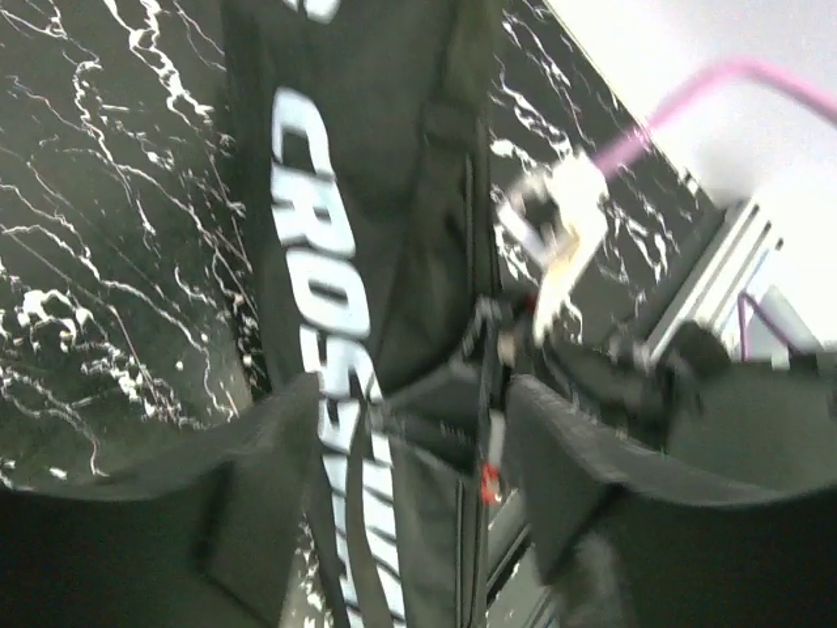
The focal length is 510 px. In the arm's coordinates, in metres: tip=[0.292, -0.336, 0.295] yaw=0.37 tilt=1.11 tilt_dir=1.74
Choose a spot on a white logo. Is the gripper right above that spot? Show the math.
White logo: at (315, 234)
Going straight down, the gripper lands at: (286, 407)
Error right in the image ≈ -0.010 m (measured in the arm's xy plane; from this camera angle, the point appears right of the landing spot)
Error up in the image ≈ 0.090 m
Image right, in the arm's axes = (cos(yaw), sin(yaw)) = (cos(0.37), sin(0.37)) = (0.932, 0.362)
Image up, in the arm's axes = (-sin(yaw), cos(yaw)) = (-0.362, 0.932)
Move = error right × image right + error up × image up = -0.010 × (0.932, 0.362) + 0.090 × (-0.362, 0.932) = (-0.042, 0.080) m
Goal = tip + move = (0.292, -0.336) + (-0.042, 0.080) = (0.250, -0.256) m
Distance to move = √((-0.042)² + 0.080²) = 0.090 m
Lined up (within 0.02 m)? 0.090 ≥ 0.02, so no
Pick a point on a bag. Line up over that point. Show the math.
Bag: at (358, 97)
Going straight down, the gripper lands at: (286, 407)
Error right in the image ≈ -0.003 m
Error up in the image ≈ 0.138 m
Image right, in the arm's axes = (cos(yaw), sin(yaw)) = (cos(0.37), sin(0.37)) = (0.932, 0.362)
Image up, in the arm's axes = (-sin(yaw), cos(yaw)) = (-0.362, 0.932)
Move = error right × image right + error up × image up = -0.003 × (0.932, 0.362) + 0.138 × (-0.362, 0.932) = (-0.053, 0.128) m
Goal = tip + move = (0.292, -0.336) + (-0.053, 0.128) = (0.239, -0.208) m
Distance to move = √((-0.053)² + 0.128²) = 0.139 m
Lined up already (within 0.02 m)? 0.139 ≥ 0.02, so no
